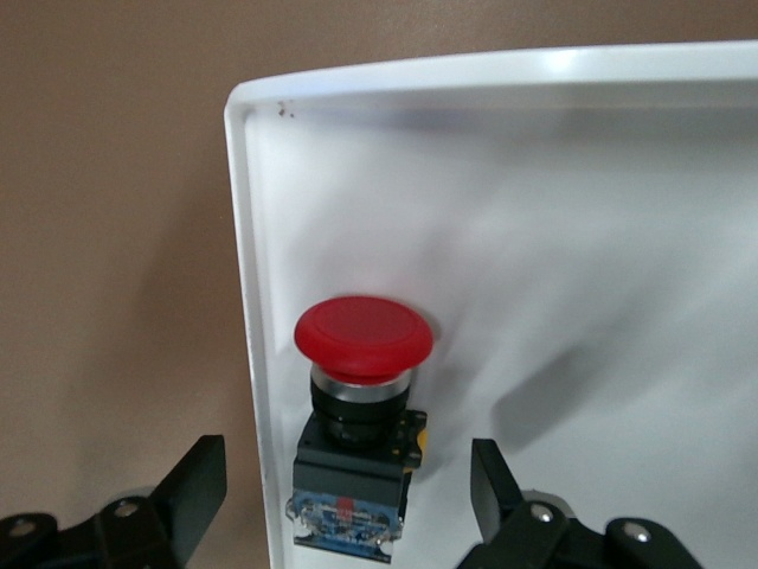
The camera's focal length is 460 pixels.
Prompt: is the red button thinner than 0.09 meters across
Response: yes

